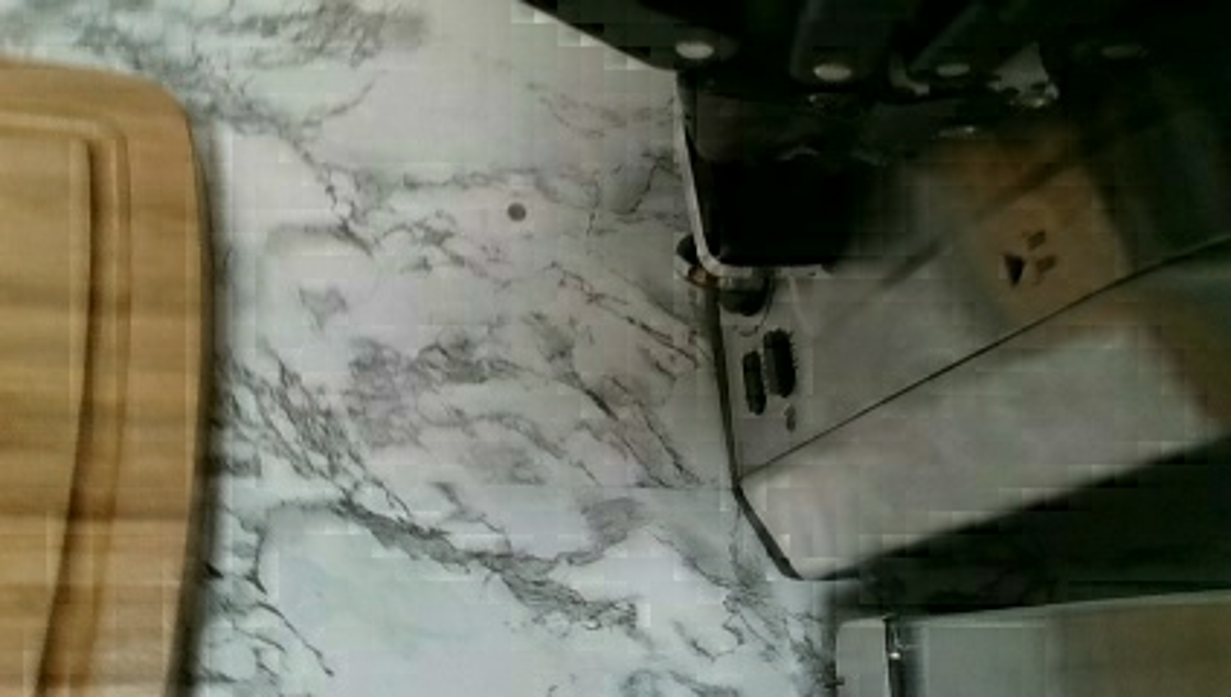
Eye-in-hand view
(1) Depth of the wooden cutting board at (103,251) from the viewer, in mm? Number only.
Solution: 228
